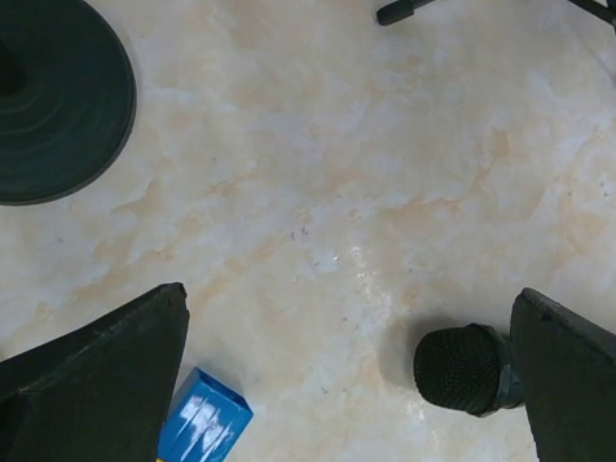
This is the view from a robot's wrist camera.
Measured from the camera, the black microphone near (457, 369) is 28.4 cm away.
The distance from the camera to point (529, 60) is 35.4 cm.
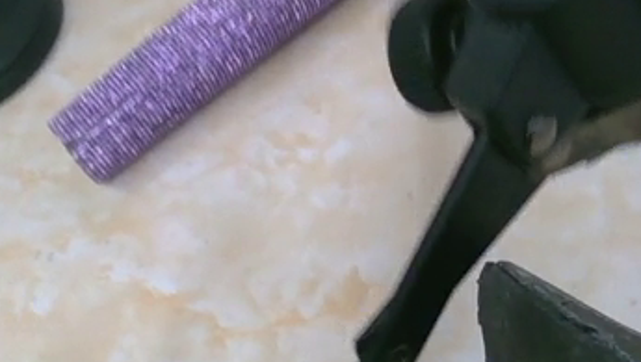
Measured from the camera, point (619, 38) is 11.1 cm away.
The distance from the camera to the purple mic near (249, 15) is 35.0 cm.
